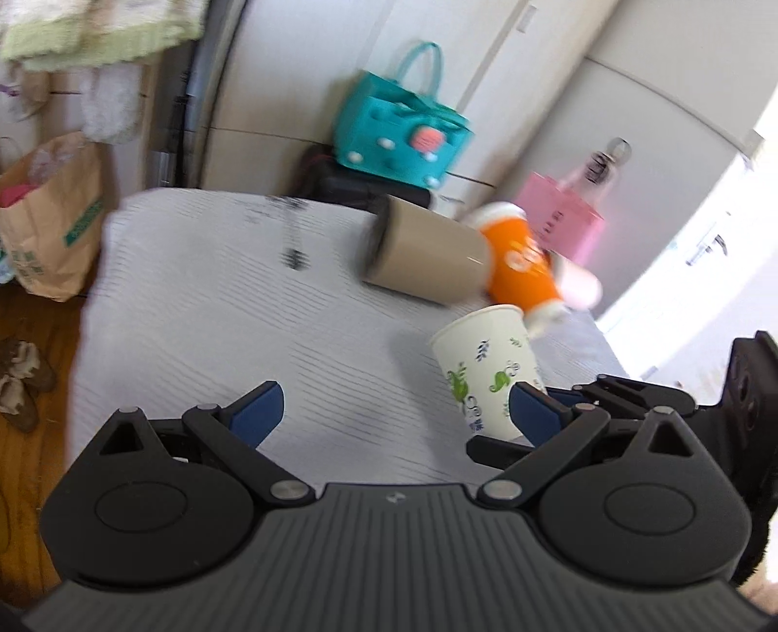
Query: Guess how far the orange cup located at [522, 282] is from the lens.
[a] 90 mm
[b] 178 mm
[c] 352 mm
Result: c
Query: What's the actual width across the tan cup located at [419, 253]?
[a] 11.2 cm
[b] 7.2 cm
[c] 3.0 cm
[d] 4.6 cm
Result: b
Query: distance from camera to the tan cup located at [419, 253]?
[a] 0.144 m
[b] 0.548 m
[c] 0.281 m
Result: c
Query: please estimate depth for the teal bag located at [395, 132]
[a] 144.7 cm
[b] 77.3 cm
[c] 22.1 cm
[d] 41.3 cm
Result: b
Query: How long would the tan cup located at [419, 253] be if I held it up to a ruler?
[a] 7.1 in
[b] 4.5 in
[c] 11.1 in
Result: b
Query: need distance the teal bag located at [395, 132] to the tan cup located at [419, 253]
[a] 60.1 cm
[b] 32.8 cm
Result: a
